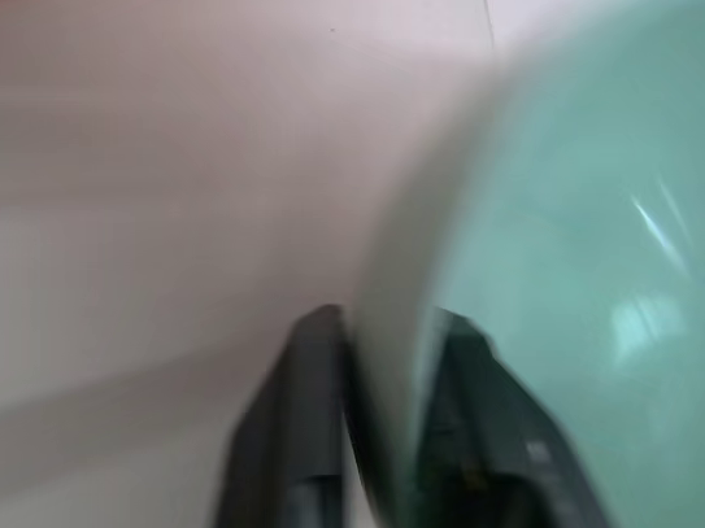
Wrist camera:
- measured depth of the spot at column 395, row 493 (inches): 2.7
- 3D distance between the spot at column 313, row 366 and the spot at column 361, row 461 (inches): 0.7
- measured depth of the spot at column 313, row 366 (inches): 2.7
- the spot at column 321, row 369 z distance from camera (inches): 2.7
